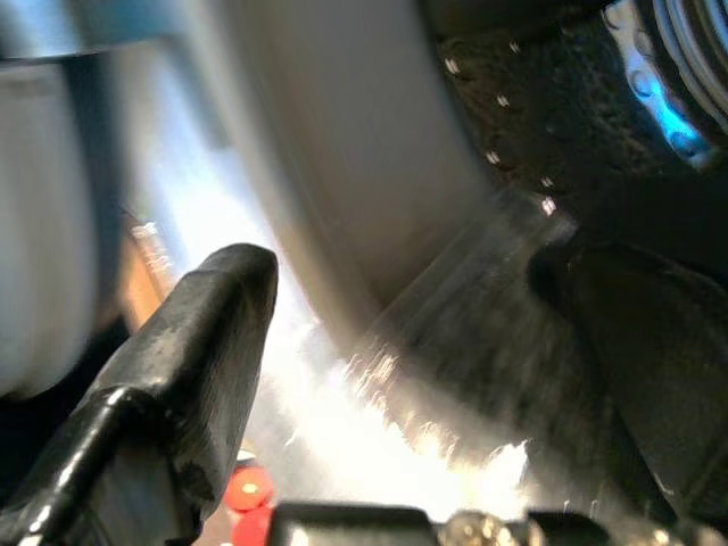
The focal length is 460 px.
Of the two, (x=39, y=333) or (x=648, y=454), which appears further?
(x=39, y=333)

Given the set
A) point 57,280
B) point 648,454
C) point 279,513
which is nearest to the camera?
point 279,513

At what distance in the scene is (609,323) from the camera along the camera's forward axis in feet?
0.281

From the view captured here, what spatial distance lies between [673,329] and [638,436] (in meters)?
0.019

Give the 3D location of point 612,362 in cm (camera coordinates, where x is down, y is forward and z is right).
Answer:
(1.7, 8.5, 4.6)

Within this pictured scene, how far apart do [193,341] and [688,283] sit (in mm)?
71

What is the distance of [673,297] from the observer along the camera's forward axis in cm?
7.0

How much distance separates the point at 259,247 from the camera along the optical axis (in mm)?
97

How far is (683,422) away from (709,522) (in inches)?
0.52

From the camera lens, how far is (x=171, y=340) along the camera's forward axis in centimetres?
5.9

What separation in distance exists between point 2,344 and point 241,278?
143 mm

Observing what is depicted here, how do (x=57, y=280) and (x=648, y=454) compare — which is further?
(x=57, y=280)

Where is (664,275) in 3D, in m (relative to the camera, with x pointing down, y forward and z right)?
(0.001, 0.070, 0.046)

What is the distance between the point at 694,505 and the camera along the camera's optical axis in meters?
0.065

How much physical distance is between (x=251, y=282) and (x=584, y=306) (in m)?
0.066

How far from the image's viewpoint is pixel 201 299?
6.7cm

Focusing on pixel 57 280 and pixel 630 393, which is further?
pixel 57 280

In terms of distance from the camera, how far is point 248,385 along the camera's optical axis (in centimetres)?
7.8

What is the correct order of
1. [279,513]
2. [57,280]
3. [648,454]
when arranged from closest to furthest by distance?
1. [279,513]
2. [648,454]
3. [57,280]

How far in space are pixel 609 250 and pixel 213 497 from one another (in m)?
0.076

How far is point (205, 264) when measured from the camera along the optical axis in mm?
78

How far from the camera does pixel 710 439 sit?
6.5 cm

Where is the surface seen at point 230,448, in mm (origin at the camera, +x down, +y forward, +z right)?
(27, 69, -20)
